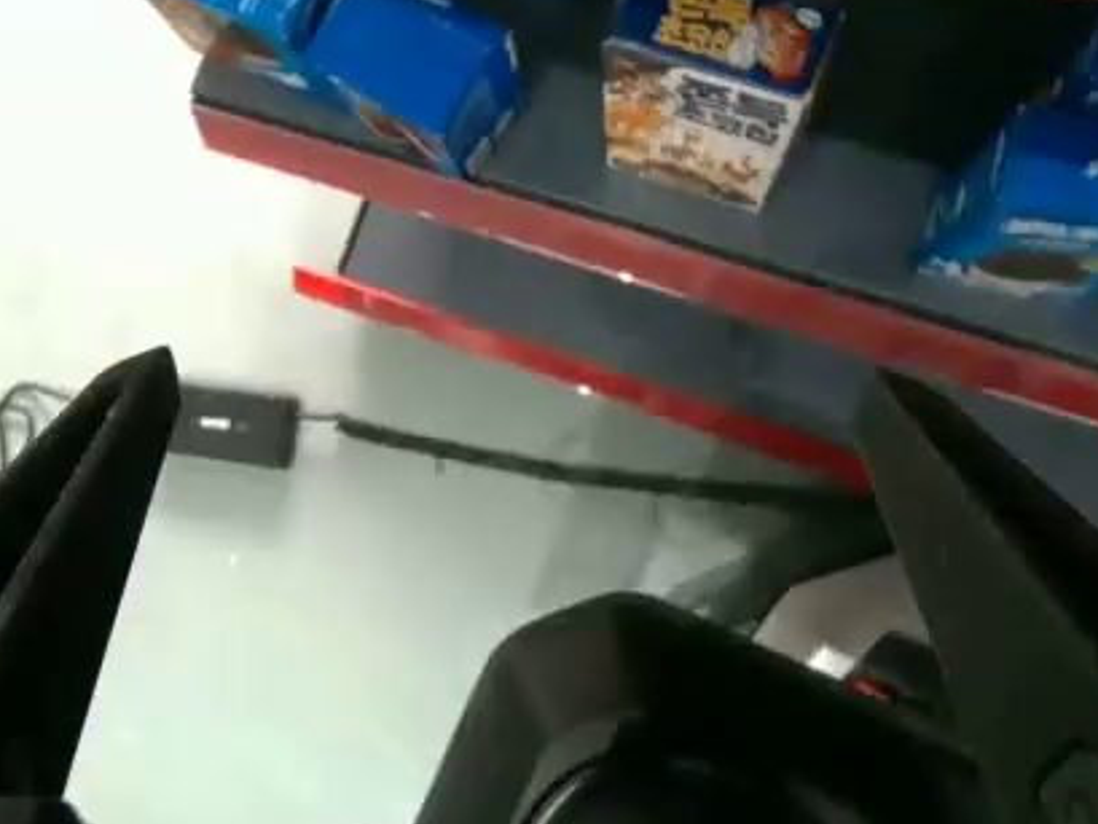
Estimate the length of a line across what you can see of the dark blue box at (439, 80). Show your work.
Physical size ≈ 13.1 cm
Edges: (327, 13), (507, 122)
Size in the image = sqrt((507 - 327)^2 + (122 - 13)^2) = 210 px
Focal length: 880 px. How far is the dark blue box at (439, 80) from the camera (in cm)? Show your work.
Distance from the camera = focal length * physical size / size in the image = 880 * 13.1 / 210 = 54.9 cm
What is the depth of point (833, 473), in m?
0.98
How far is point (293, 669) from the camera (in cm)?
122.8
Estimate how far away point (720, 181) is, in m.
0.55
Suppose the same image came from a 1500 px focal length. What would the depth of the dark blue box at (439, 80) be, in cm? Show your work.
Distance from the camera = focal length * physical size / size in the image = 1500 * 13.1 / 210 = 93.6 cm
